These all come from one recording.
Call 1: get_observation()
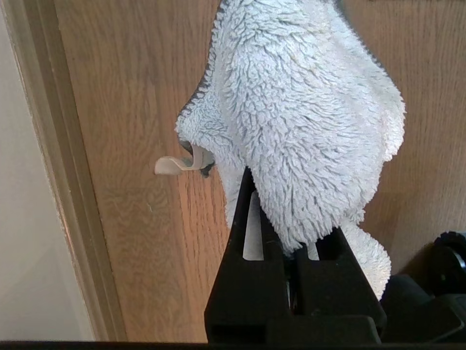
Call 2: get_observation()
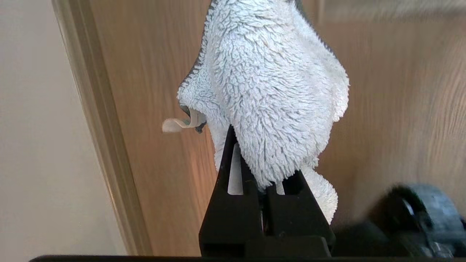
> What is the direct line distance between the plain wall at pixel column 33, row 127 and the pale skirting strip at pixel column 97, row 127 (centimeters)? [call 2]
12.3
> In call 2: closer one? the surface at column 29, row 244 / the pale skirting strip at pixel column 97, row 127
surface at column 29, row 244
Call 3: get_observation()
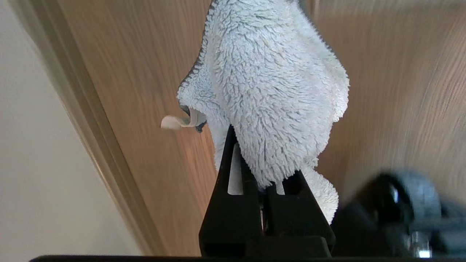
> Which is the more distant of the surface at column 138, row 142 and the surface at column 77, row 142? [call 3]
surface at column 138, row 142
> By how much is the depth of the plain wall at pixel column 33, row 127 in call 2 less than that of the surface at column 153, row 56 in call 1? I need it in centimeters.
12.7
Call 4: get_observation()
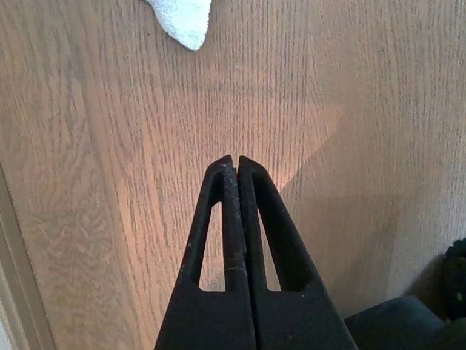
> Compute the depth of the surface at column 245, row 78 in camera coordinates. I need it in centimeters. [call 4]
45.1
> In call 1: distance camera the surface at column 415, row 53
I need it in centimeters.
41.1
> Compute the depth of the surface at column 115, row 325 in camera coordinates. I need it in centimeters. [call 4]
56.8
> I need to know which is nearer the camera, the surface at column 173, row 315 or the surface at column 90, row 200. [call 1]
surface at column 90, row 200
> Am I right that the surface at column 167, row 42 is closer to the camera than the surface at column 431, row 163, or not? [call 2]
Yep
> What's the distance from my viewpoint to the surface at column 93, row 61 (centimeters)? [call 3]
41.1
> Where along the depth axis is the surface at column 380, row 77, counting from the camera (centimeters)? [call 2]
44.7
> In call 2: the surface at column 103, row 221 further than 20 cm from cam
Yep
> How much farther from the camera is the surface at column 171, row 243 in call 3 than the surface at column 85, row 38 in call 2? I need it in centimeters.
28.5
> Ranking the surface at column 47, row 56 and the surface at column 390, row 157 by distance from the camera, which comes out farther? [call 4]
surface at column 390, row 157
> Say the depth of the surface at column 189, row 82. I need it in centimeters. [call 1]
44.3
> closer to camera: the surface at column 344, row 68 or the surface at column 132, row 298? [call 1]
surface at column 344, row 68
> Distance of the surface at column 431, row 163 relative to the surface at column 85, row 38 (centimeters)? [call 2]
71.9
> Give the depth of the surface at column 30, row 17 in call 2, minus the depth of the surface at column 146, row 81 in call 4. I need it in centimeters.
-13.3
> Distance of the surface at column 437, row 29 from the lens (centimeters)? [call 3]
39.7
